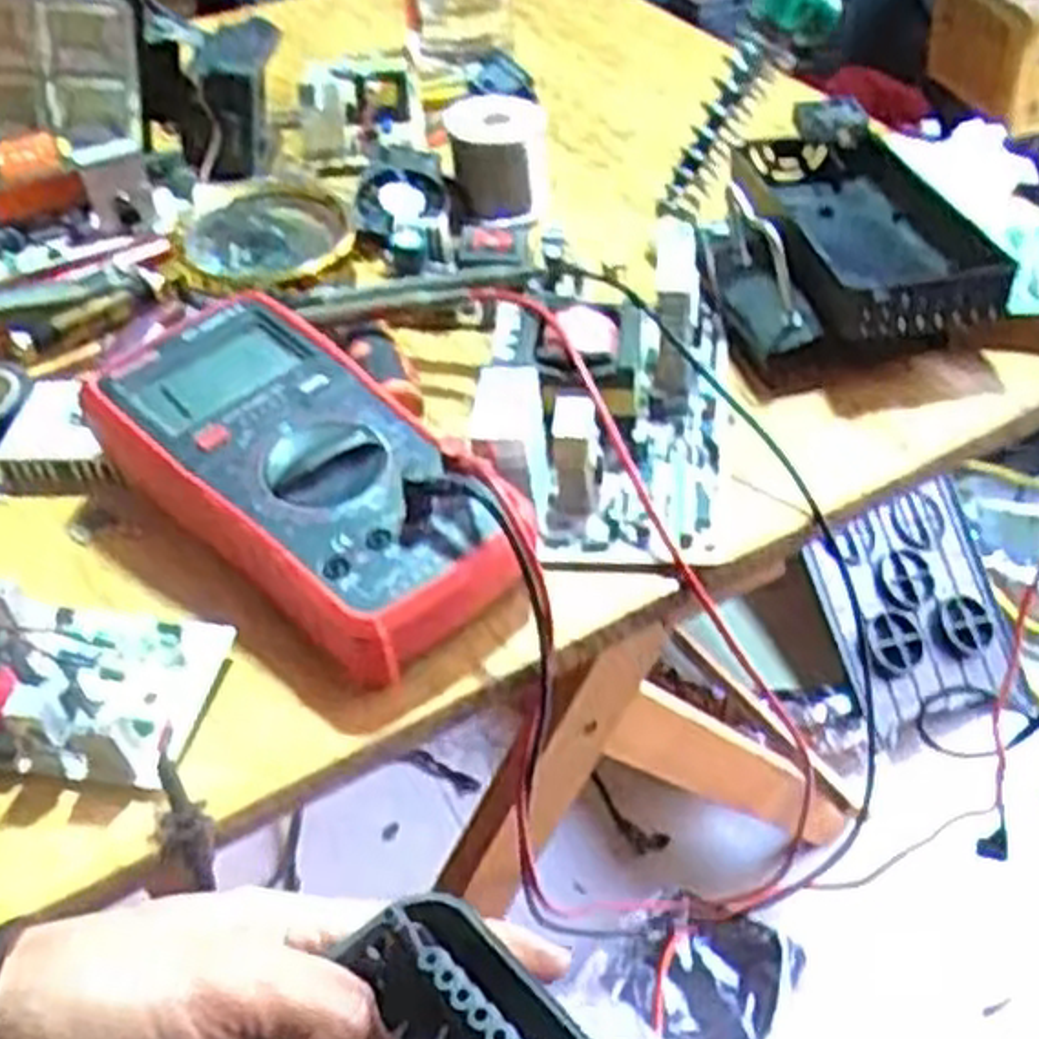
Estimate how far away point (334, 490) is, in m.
0.442
